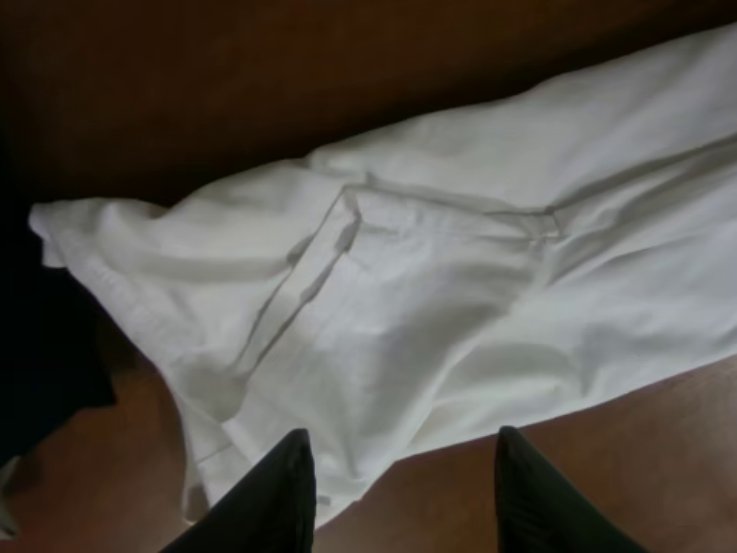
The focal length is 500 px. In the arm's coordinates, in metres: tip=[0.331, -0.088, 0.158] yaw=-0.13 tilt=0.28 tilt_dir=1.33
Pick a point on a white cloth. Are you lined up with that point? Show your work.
White cloth: pixel (418, 289)
Spot straight below the gripper: (395, 287)
Gap right in the picture ≈ 0.012 m
Gap up in the picture ≈ -0.001 m
Picture right, in the arm's axes = (cos(yaw), sin(yaw)) = (cos(-0.13), sin(-0.13)) = (0.992, -0.130)
Picture up, in the arm's axes = (-sin(yaw), cos(yaw)) = (0.130, 0.992)
Move = gap right × picture right + gap up × picture up = 0.012 × (0.992, -0.130) + (-0.001) × (0.130, 0.992) = (0.012, -0.003) m
Goal = tip + move = (0.331, -0.088) + (0.012, -0.003) = (0.343, -0.091) m
Length of the move = √(0.012² + (-0.003)²) = 0.012 m
Lined up (within 0.02 m)? 0.012 < 0.02, so yes
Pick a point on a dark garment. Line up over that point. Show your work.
Dark garment: pixel (13, 374)
Spot straight below the gripper: (395, 287)
Gap right in the picture ≈ -0.165 m
Gap up in the picture ≈ -0.030 m
Picture right, in the arm's axes = (cos(yaw), sin(yaw)) = (cos(-0.13), sin(-0.13)) = (0.992, -0.130)
Picture up, in the arm's axes = (-sin(yaw), cos(yaw)) = (0.130, 0.992)
Move = gap right × picture right + gap up × picture up = -0.165 × (0.992, -0.130) + (-0.030) × (0.130, 0.992) = (-0.168, -0.008) m
Goal = tip + move = (0.331, -0.088) + (-0.168, -0.008) = (0.163, -0.096) m
Length of the move = √((-0.168)² + (-0.008)²) = 0.168 m
Lined up before moving (within 0.02 m)? 0.168 ≥ 0.02, so no
